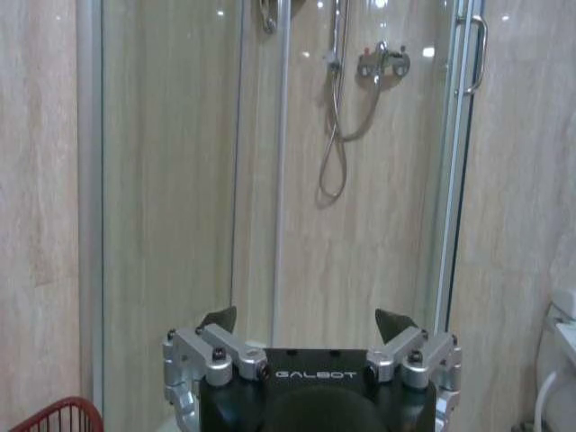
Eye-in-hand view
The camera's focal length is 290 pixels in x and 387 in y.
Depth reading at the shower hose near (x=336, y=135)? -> about 1.32 metres
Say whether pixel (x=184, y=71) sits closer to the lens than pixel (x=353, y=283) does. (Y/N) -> Y
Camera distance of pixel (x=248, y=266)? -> about 1.47 metres
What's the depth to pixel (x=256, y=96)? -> about 1.40 metres
